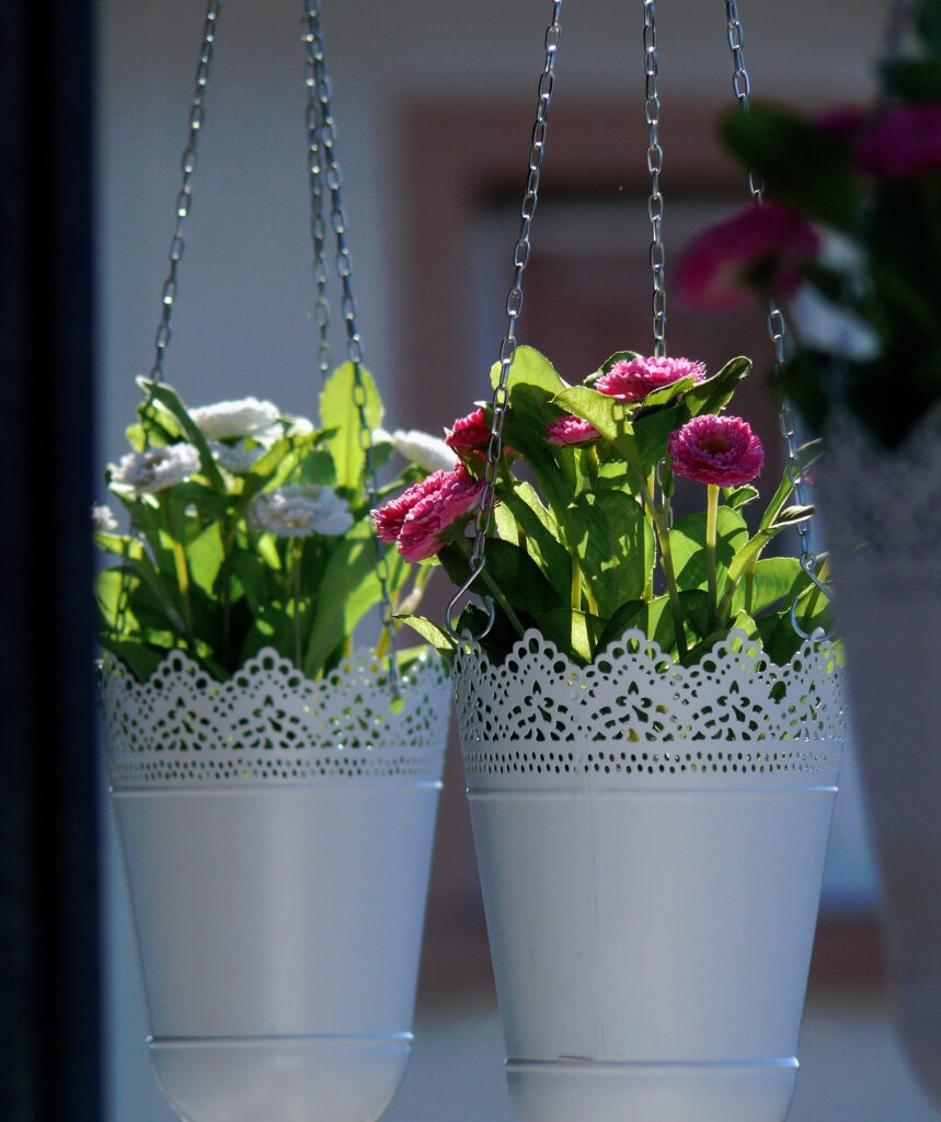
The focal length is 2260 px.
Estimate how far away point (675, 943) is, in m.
0.743
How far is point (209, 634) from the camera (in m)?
0.894
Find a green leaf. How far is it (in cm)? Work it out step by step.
Location: (337, 595)
Endpoints: (309, 675), (365, 525)
Size in pixels = √((365 - 309)² + (675 - 525)²) = 160 px
True size ≈ 6.3 cm
Depth = focal length · true size / size in pixels = 2260 · 6.3 / 160 = 89.0 cm
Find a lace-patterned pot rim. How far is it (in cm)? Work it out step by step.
Location: (650, 713)
Endpoints: (458, 713), (845, 713)
Size in pixels = 845 - 458 = 387 px
True size ≈ 12.9 cm
Depth = focal length · true size / size in pixels = 2260 · 12.9 / 387 = 75.3 cm
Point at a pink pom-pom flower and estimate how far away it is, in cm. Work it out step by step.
Location: (746, 259)
Endpoints: (676, 288), (813, 229)
Size in pixels = √((813 - 676)² + (288 - 229)²) = 149 px
True size ≈ 3.8 cm
Depth = focal length · true size / size in pixels = 2260 · 3.8 / 149 = 57.6 cm
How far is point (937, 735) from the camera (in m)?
0.582
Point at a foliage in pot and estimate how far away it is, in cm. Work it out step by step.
Location: (614, 515)
Endpoints: (394, 499), (799, 562)
Size in pixels = √((799 - 394)² + (562 - 499)²) = 410 px
True size ≈ 14.2 cm
Depth = focal length · true size / size in pixels = 2260 · 14.2 / 410 = 78.3 cm
